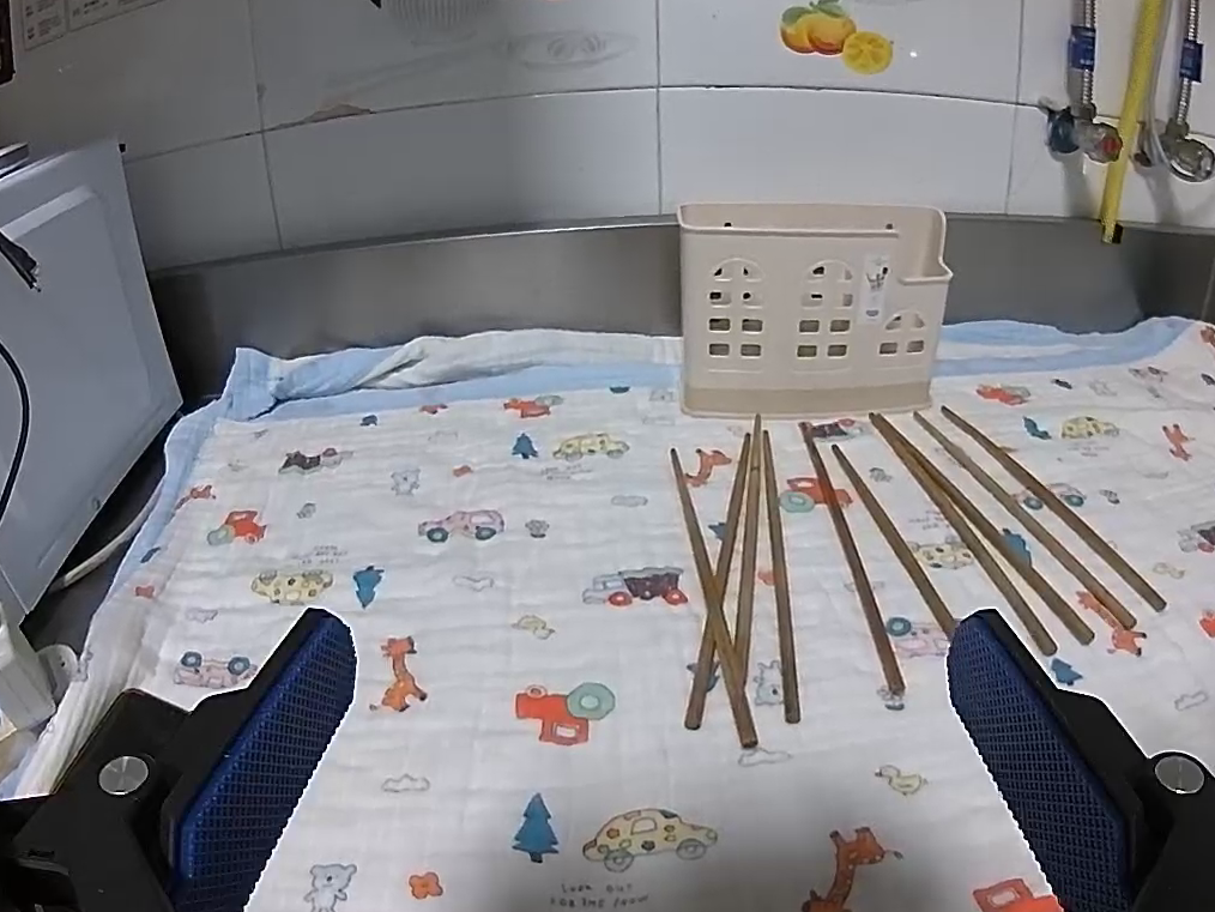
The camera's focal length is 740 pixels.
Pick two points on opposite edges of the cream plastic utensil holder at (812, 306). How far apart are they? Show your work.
Physical size ≈ 15.5 cm
Opposite edges: (814, 204), (814, 415)
Size in pixels = 415 − 204 = 211 px
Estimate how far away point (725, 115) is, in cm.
56.8
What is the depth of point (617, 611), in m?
0.371
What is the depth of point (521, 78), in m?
0.536
